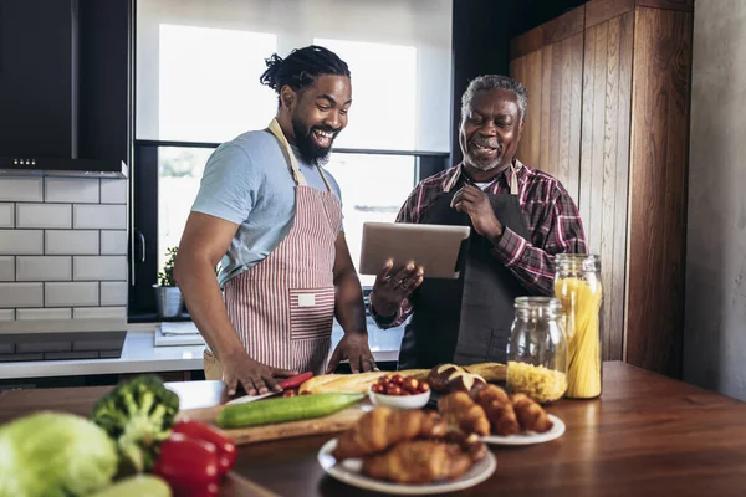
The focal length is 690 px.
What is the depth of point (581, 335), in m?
1.372
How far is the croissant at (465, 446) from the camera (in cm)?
94.5
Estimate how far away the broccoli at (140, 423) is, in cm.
84.7
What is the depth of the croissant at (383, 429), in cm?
90.4
